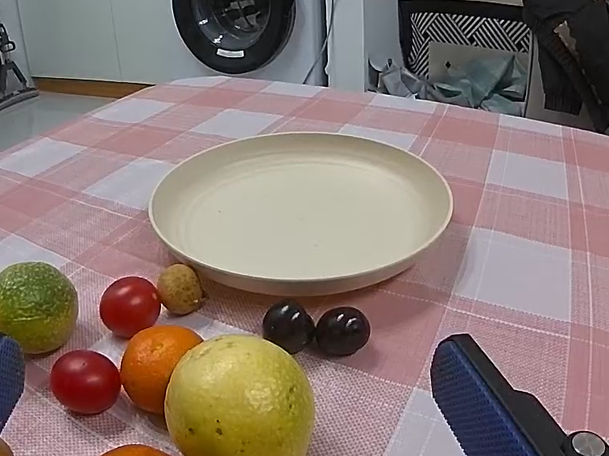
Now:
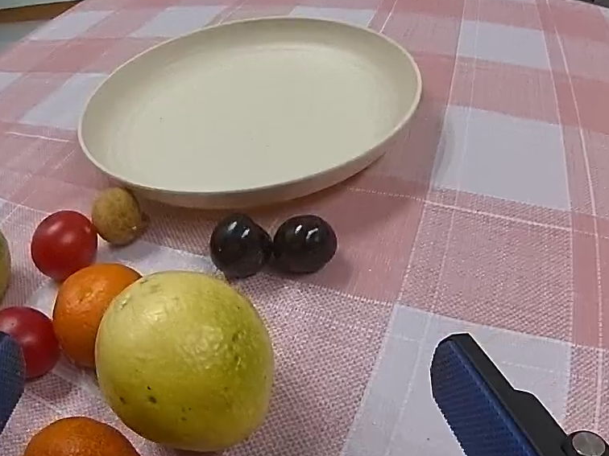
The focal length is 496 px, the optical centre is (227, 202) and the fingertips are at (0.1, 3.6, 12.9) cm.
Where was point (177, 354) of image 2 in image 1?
[246, 397]
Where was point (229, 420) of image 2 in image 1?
out of view
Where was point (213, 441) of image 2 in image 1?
out of view
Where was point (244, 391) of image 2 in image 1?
[293, 433]
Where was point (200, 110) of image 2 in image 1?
[256, 208]
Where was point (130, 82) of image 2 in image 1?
[196, 174]
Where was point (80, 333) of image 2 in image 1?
[148, 378]
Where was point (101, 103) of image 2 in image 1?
[169, 188]
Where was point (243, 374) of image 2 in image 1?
[295, 419]
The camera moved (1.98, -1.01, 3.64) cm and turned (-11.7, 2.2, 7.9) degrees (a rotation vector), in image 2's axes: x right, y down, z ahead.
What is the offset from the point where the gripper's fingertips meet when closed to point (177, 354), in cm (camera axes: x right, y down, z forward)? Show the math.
Same point in image 1: (246, 397)
Lens distortion: too large to triangulate
Depth by eye ≈ 12.9 cm
Right of the camera = (x - centre x) × depth / focal length = (177 - 227) × 12.9 / 496 = -1.3 cm
Down from the camera = (y - centre y) × depth / focal length = (354 - 202) × 12.9 / 496 = 4.0 cm
From the fingertips = (right, down, depth) - fingertips = (-1.3, 4.0, 12.9) - (0.1, 3.6, 12.9) = (-1.4, 0.4, 0.0) cm
Between the fingers? yes
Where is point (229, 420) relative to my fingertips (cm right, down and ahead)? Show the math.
Same point in image 1: out of view, so can't triangulate
Depth by eye ≈ 13.0 cm
Right of the camera ≈ 0.1 cm
Down from the camera ≈ 6.1 cm
From the fingertips = (right, down, depth) - fingertips = (0.1, 6.1, 13.0) - (0.1, 3.6, 12.9) = (0.0, 2.5, 0.1) cm
Between the fingers? no
